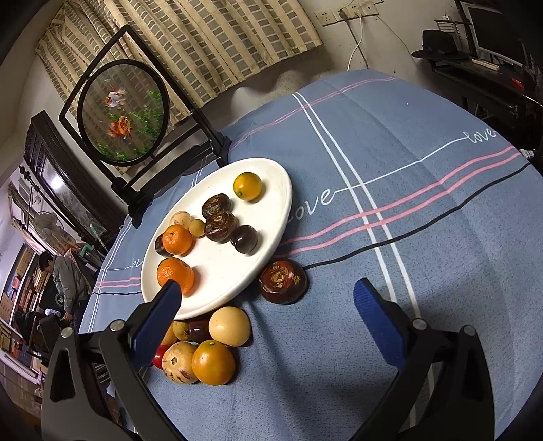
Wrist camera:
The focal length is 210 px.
| breadth of the yellow fruit @ (247, 184) | 4 centimetres |
| more distant of the white plate / the yellow fruit @ (247, 184) | the yellow fruit |
| depth at the big orange mandarin @ (172, 268) | 21 centimetres |
